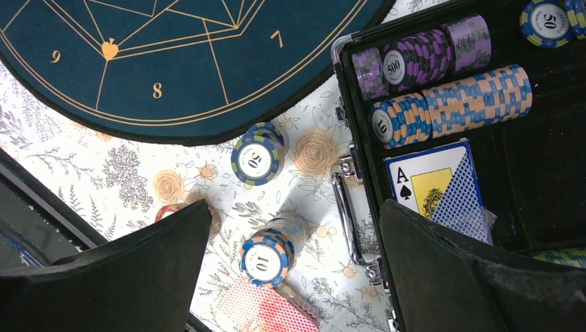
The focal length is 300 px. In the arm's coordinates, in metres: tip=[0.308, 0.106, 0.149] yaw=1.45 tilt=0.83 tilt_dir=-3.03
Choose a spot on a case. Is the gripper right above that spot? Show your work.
Case: pixel (528, 149)
Spot straight below the gripper: (332, 178)
Offset right in the image ≈ 0.157 m
Offset up in the image ≈ 0.027 m
Image right, in the arm's axes = (cos(yaw), sin(yaw)) = (cos(1.45), sin(1.45)) = (0.121, 0.993)
Image up, in the arm's axes = (-sin(yaw), cos(yaw)) = (-0.993, 0.121)
Move = offset right * image right + offset up * image up = 0.157 * (0.121, 0.993) + 0.027 * (-0.993, 0.121) = (-0.008, 0.159) m
Goal = tip + move = (0.308, 0.106) + (-0.008, 0.159) = (0.300, 0.265) m
Length of the move = sqrt((-0.008)^2 + 0.159^2) = 0.159 m
Lined up (within 0.02 m)? 0.159 >= 0.02, so no
